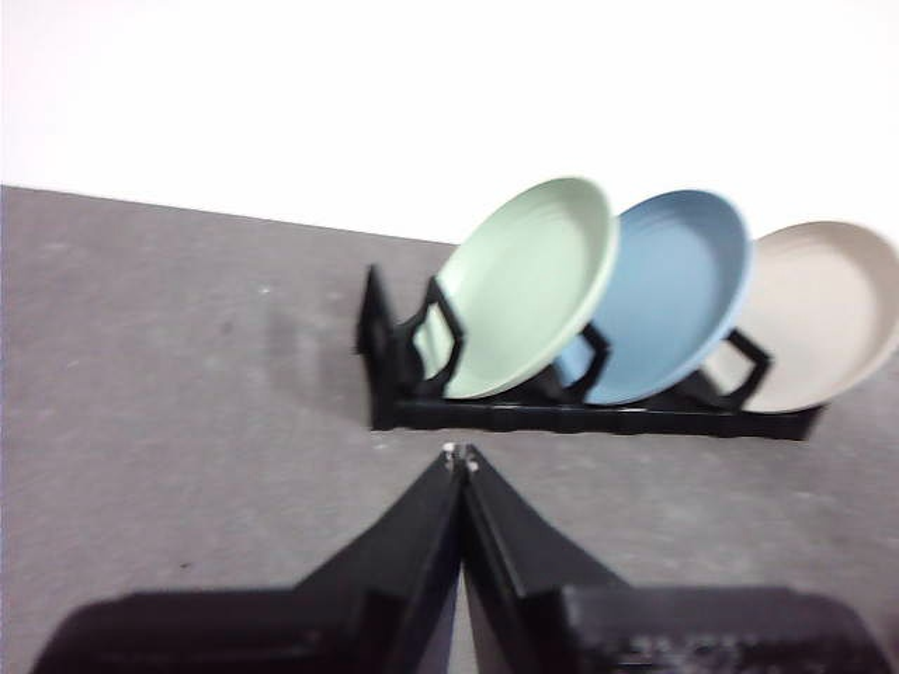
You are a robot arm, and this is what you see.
hand lateral shift for the blue plate at (676, 291): 177 millimeters to the right.
hand lateral shift for the rack at (408, 399): 39 millimeters to the left.
remaining stroke from the fingertips to the rack at (408, 399): 314 millimeters.
tool tip to the blue plate at (676, 291) along axis: 389 millimeters.
